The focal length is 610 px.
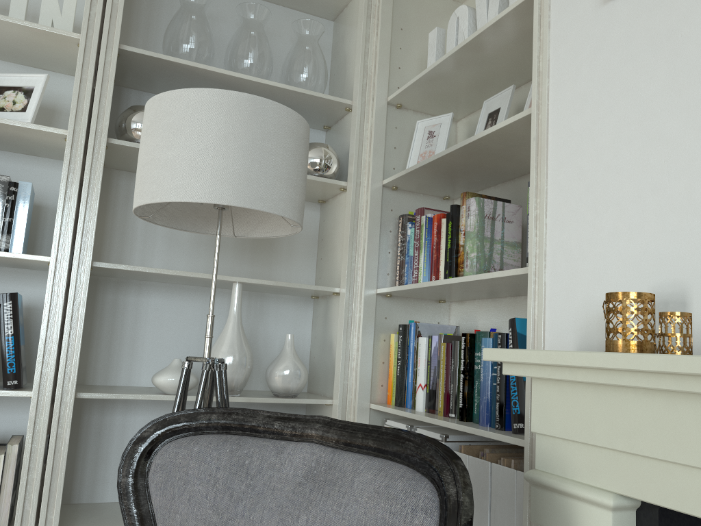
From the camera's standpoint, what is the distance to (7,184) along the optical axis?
74.1 inches

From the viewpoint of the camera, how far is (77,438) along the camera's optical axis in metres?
2.14

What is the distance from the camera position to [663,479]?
851 millimetres

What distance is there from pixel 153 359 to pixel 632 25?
1.88m

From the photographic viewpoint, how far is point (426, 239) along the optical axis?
2.09 m

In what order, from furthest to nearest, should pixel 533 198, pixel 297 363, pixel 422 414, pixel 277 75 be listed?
pixel 277 75
pixel 297 363
pixel 422 414
pixel 533 198

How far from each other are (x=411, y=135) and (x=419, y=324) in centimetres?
77

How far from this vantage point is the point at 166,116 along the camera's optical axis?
4.63 feet

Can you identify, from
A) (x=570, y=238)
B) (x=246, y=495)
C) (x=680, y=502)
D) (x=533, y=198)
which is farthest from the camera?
(x=533, y=198)

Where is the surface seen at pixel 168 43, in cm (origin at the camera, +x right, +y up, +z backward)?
(-67, 81, -224)

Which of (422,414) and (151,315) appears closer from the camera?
(422,414)

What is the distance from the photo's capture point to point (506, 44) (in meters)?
1.84

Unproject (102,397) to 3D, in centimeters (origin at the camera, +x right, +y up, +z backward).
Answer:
(-77, -42, -189)

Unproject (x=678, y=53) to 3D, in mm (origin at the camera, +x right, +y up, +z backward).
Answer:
(595, 379, -1100)

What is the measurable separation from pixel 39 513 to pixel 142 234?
997 millimetres

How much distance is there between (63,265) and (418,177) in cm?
119

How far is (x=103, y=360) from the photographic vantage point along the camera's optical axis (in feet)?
7.24

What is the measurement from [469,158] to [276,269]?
977 millimetres

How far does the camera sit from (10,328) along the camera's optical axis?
1.83 m

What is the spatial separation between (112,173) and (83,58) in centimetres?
48

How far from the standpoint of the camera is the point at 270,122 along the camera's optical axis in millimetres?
1429
